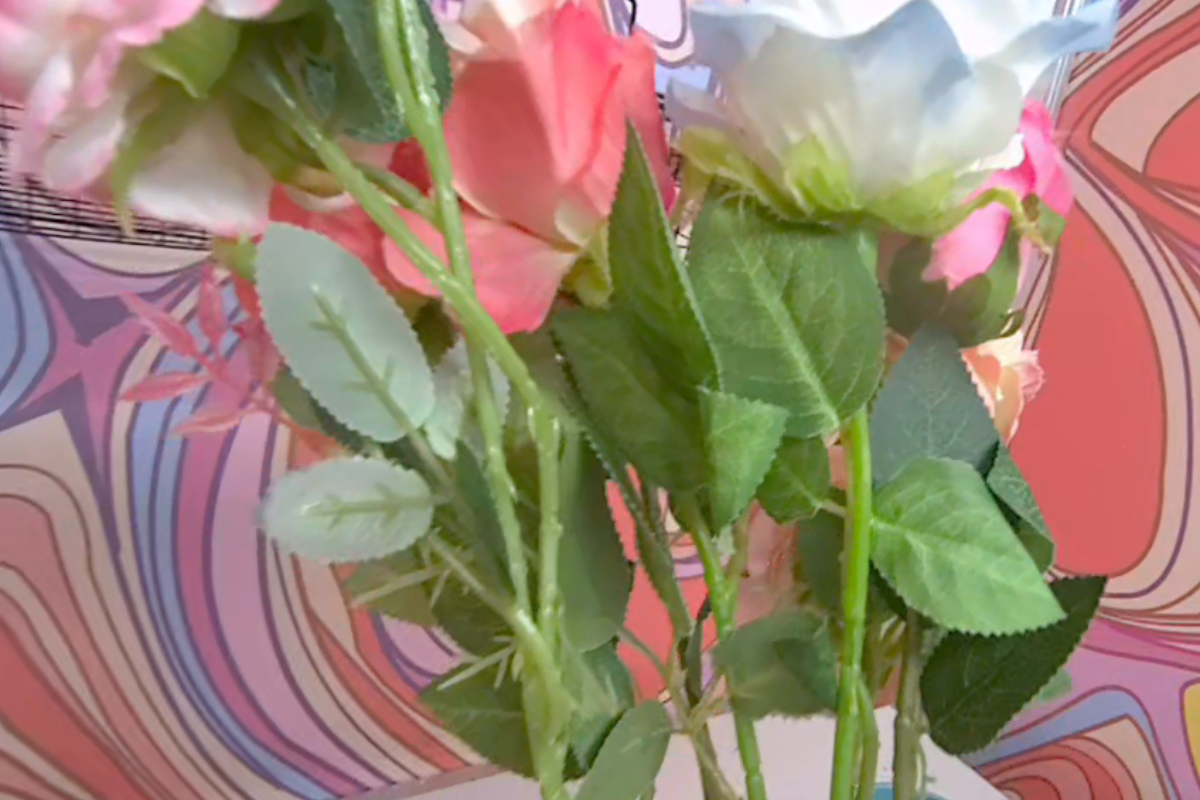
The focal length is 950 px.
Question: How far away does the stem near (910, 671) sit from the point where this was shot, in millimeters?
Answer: 225 millimeters from the camera.

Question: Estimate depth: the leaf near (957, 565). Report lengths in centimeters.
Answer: It's 20.1 centimeters away.

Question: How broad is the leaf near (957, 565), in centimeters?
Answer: Somewhere near 2.8 centimeters.

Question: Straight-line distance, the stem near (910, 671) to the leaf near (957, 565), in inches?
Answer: Roughly 1.3 inches.

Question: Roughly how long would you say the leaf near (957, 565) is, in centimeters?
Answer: Looks like 3.9 centimeters.

